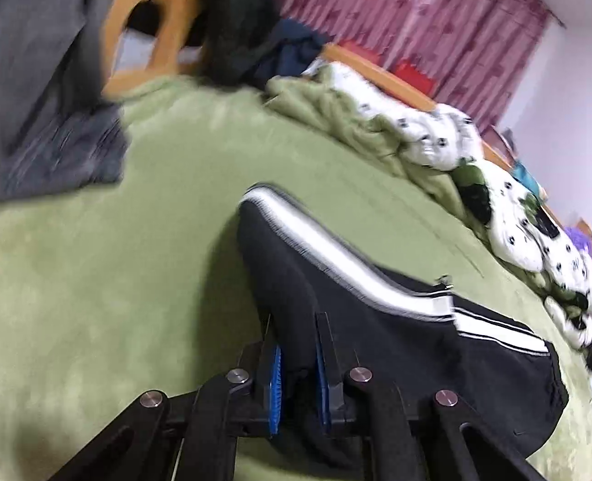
Please compute the straight-line distance between the green blanket at pixel [96, 275] and the black pants at pixel [393, 334].
~0.9 feet.

Check the photo: how much farther is point [126, 185] than the green blanket at pixel [96, 275]?
~0.3 feet.

Estimate the distance from the camera to point [373, 57].
~6.0 feet.

Compute the depth of point [328, 18] in camera coordinates.
~5.6 feet.

